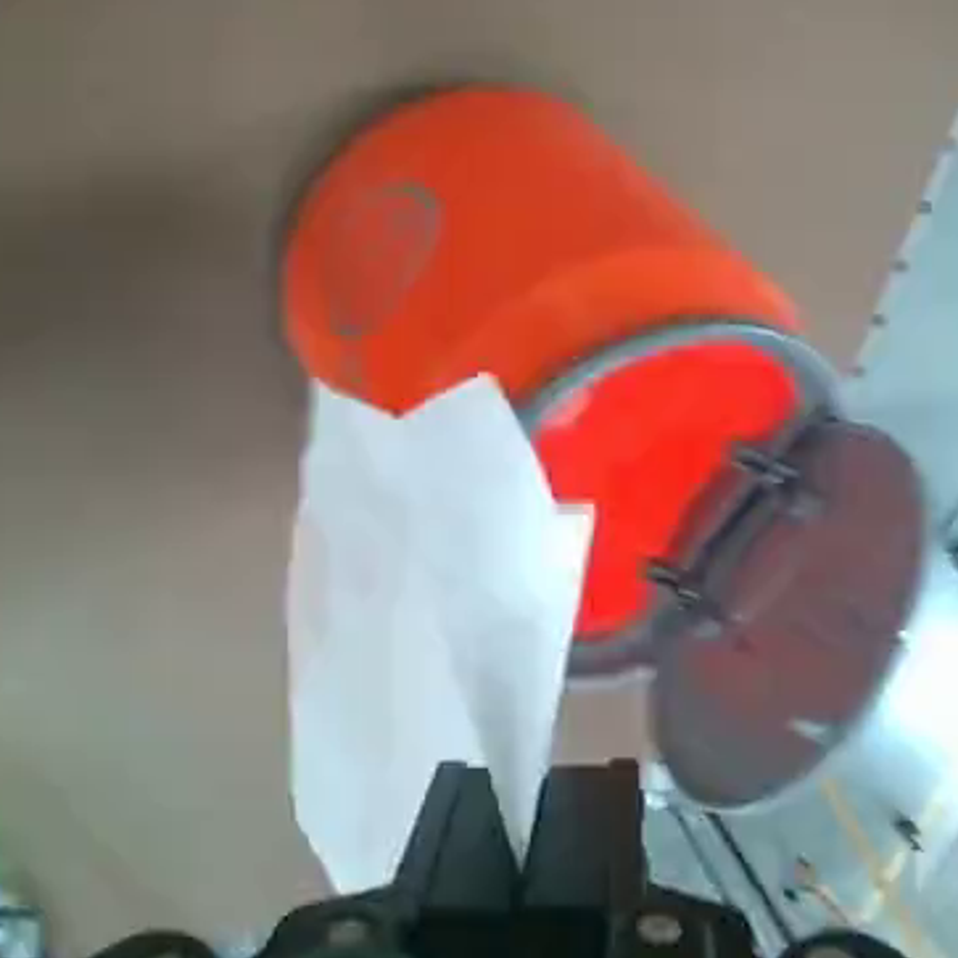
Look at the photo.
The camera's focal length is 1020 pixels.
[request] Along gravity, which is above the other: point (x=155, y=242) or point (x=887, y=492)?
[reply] point (x=887, y=492)
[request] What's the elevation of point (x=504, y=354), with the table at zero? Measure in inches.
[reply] 7.1
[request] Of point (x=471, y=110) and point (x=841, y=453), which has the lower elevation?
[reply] point (x=471, y=110)
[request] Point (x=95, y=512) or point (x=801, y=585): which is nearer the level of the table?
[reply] point (x=95, y=512)
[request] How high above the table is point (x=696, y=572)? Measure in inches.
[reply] 7.6
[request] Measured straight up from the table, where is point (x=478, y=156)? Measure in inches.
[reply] 3.0
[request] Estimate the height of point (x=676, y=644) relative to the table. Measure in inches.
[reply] 8.2
